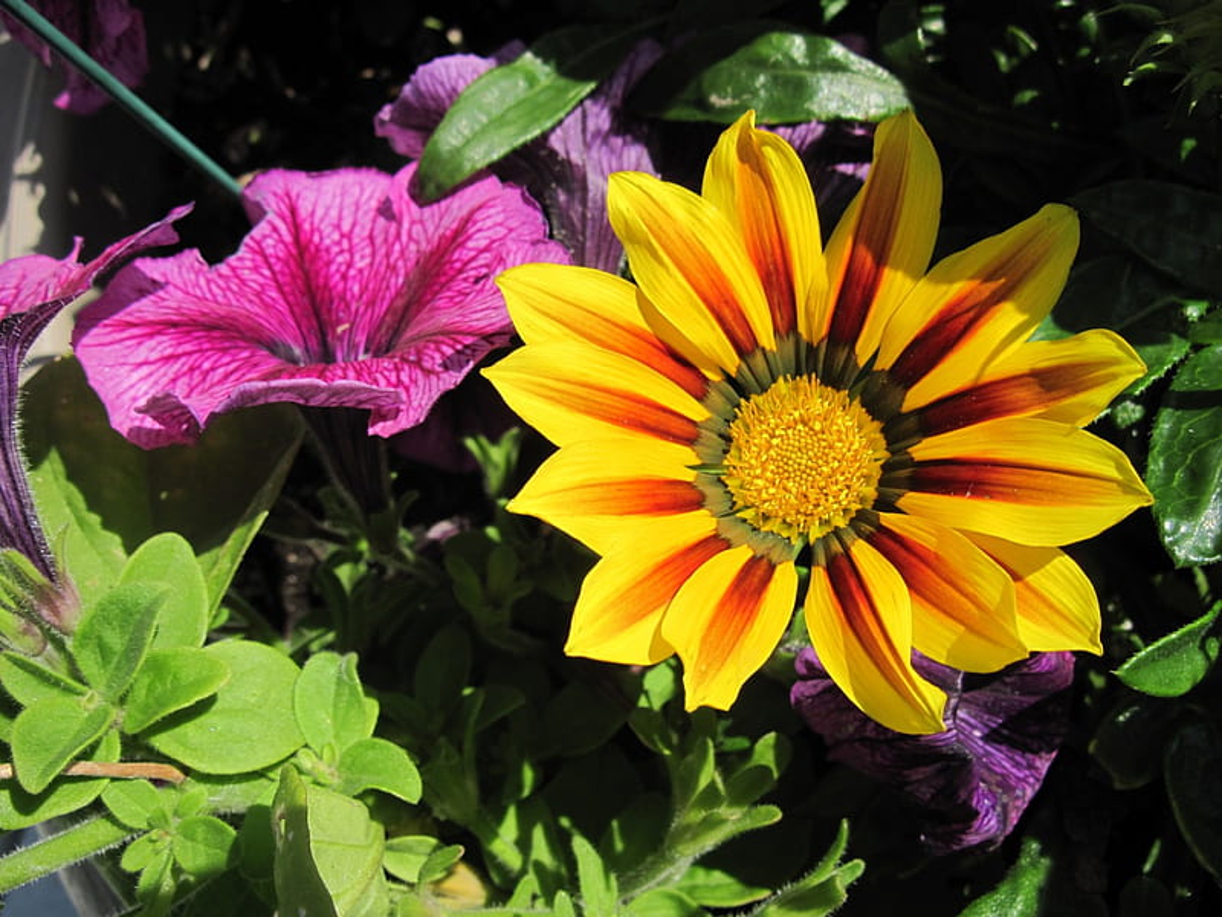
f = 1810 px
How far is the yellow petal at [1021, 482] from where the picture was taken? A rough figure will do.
8 in.
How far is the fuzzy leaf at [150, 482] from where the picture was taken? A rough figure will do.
10 in.
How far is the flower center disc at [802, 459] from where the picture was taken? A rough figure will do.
9 in.
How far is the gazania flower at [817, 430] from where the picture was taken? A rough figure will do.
9 in.
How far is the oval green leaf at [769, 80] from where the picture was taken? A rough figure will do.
10 in.
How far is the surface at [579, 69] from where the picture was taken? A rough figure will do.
10 in.
